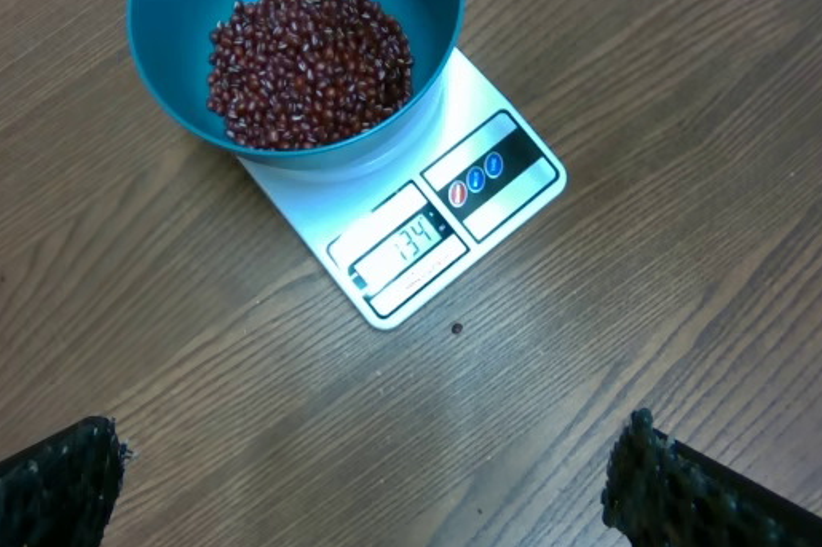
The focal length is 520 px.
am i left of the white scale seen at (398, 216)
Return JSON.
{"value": true}
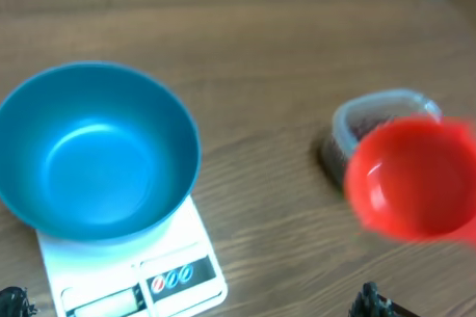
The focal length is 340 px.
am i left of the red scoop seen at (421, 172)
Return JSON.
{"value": true}
